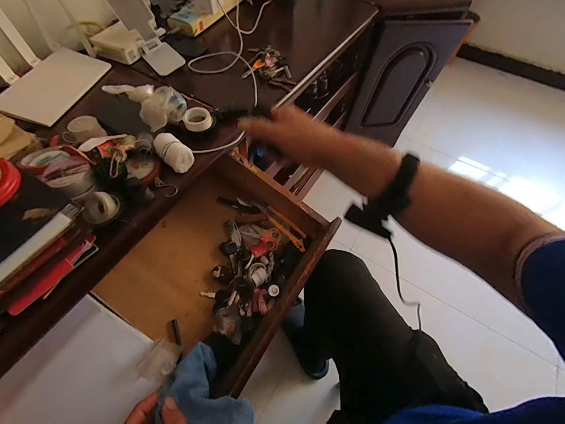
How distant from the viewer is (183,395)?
35.1cm

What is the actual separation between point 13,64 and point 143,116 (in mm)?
341

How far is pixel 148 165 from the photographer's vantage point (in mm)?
418

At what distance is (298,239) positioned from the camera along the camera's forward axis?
589 mm

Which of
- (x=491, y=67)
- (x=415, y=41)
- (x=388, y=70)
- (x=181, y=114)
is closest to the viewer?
(x=181, y=114)

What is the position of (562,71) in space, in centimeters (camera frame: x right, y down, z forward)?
(184.2, -92.3, 168.4)

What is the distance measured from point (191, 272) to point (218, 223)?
0.120 meters

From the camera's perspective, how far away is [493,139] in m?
1.529

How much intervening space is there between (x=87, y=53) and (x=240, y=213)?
0.497 meters

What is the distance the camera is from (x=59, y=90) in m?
0.576

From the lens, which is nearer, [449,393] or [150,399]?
[150,399]

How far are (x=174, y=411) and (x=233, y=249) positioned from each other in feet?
0.946

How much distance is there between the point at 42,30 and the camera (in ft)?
1.731

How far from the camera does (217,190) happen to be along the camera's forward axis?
0.599 metres

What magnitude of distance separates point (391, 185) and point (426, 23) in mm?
896

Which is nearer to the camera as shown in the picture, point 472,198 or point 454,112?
point 472,198

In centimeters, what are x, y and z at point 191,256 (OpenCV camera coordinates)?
(-19.3, 9.4, 53.9)

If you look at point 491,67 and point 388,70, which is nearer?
point 388,70

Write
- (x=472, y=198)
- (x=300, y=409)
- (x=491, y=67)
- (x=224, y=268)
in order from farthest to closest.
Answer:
(x=491, y=67) → (x=300, y=409) → (x=224, y=268) → (x=472, y=198)

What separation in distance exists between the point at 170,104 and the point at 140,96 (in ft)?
0.181

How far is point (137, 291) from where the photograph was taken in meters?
0.491

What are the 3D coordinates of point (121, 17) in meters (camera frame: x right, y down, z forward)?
(-0.327, -0.395, 0.521)

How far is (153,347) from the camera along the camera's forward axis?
452 millimetres
